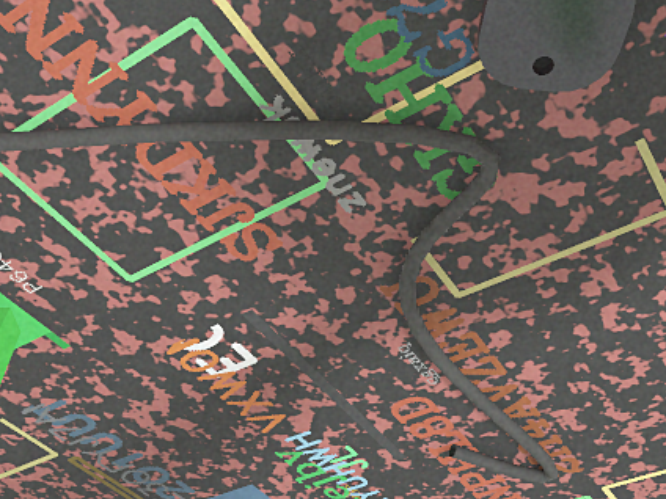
Which one is more in the foreground, the surface at 528,292 or the surface at 270,429?

the surface at 528,292

Length of the straight line joining the surface at 421,10 and the surface at 528,292? (Unit: cm) Roughly is fine. Say it as you would aloud.

eight centimetres

Between the surface at 410,13 and the surface at 73,498, which is further from where the shot was taken?

the surface at 73,498

Is the surface at 25,474 nearer than 20 centimetres to the camera or not? (yes/no)

no

